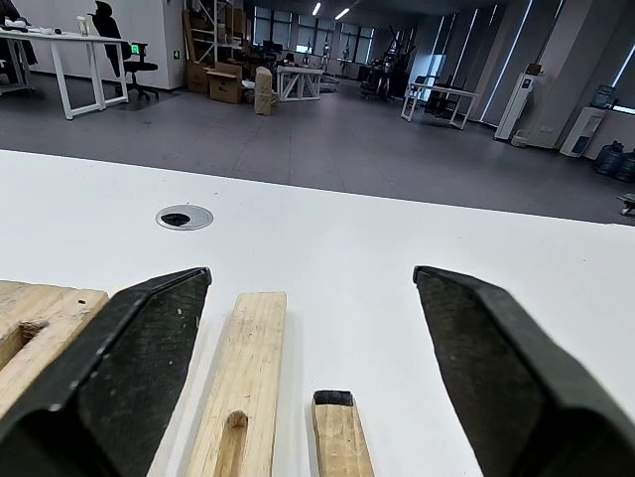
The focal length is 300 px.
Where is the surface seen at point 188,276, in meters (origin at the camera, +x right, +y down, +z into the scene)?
(-0.037, 0.006, 0.087)

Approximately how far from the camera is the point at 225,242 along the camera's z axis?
12.12 inches

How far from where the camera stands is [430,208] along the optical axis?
1.536 ft

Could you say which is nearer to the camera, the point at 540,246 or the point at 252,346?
the point at 252,346

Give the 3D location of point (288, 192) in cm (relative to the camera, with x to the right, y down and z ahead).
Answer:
(-3.8, -9.4, 43.7)

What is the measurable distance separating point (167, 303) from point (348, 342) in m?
0.170

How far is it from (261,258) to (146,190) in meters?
0.193

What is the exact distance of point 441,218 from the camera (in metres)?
0.441

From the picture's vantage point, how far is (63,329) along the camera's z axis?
0.548 feet

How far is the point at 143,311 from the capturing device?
0.217ft

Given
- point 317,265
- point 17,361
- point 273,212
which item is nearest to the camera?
point 17,361

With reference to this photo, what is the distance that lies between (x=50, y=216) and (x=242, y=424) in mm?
296

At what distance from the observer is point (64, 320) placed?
0.172m

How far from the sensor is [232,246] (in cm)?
30.3

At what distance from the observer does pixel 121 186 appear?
372 mm

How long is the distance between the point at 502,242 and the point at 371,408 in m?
0.329

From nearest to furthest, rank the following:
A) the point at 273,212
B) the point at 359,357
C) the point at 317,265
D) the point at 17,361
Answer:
the point at 17,361
the point at 359,357
the point at 317,265
the point at 273,212

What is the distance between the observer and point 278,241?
32.5 cm

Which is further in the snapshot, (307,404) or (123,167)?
(123,167)

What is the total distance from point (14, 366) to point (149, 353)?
13.9 centimetres

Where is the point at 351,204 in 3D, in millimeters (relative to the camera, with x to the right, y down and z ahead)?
(54, -77, 435)

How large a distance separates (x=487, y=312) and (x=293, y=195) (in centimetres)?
38.5

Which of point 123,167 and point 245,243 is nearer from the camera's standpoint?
point 245,243
